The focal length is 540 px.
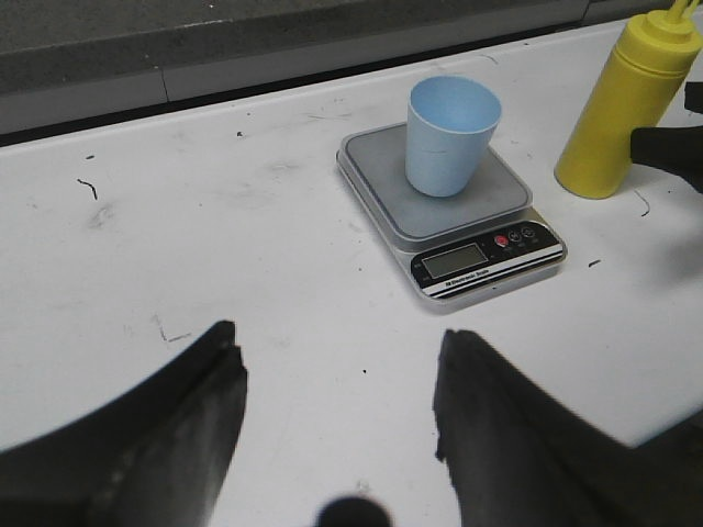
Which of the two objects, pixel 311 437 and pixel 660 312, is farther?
pixel 660 312

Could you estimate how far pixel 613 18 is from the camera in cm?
81.9

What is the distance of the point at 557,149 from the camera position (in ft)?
1.968

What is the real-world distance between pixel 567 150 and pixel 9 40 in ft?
1.766

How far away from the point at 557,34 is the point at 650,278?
431mm

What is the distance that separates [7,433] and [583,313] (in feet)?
1.438

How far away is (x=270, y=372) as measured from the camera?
400mm

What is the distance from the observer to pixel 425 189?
474mm

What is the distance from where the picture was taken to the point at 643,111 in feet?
1.531

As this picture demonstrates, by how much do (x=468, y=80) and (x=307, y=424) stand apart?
0.302 meters

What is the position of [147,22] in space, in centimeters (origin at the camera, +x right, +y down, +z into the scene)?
(-19.9, -21.1, 52.8)

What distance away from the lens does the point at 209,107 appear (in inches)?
23.77

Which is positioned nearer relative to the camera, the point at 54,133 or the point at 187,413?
the point at 187,413

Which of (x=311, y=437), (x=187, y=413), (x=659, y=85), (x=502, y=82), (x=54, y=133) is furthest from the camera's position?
(x=502, y=82)

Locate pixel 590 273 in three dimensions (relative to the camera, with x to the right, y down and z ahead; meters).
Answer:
(0.213, 0.031, 0.484)

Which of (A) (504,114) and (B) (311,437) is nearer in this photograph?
(B) (311,437)

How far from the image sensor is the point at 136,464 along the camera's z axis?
0.067 meters

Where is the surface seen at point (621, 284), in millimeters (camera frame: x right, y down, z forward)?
(237, 40, 478)

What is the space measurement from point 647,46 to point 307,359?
36.3 centimetres

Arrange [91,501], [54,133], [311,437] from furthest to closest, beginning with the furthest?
[54,133], [311,437], [91,501]

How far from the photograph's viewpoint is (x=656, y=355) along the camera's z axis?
0.432 m

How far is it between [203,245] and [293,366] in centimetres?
14.3

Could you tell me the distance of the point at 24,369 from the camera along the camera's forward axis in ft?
1.277
